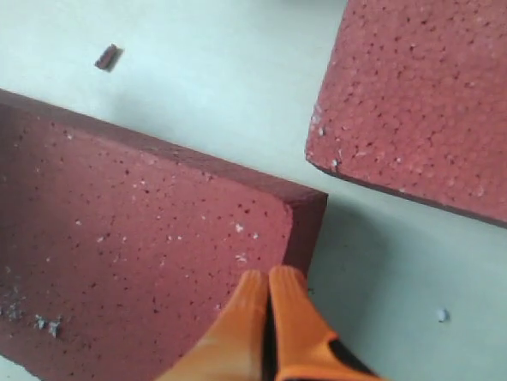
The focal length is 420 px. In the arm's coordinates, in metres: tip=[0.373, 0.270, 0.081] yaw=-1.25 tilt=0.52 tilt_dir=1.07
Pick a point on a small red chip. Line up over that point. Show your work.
Small red chip: pixel (106, 56)
Going straight down, the gripper lands at: (340, 257)
Offset right in the picture: about -0.147 m
Offset up in the picture: about 0.114 m
Picture right, in the arm's axes = (cos(yaw), sin(yaw)) = (cos(-1.25), sin(-1.25)) = (0.315, -0.949)
Picture up, in the arm's axes = (-sin(yaw), cos(yaw)) = (0.949, 0.315)
Move = offset right * picture right + offset up * picture up = -0.147 * (0.315, -0.949) + 0.114 * (0.949, 0.315) = (0.062, 0.175) m
Target = tip + move = (0.373, 0.270) + (0.062, 0.175) = (0.435, 0.445) m
Length of the move = sqrt(0.062^2 + 0.175^2) = 0.186 m
Lined up before the move (within 0.02 m)? 0.186 >= 0.02, so no
